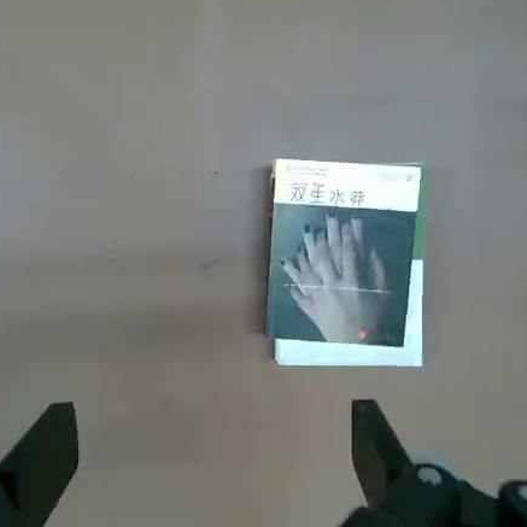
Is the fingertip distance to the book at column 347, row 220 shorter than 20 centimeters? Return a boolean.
false
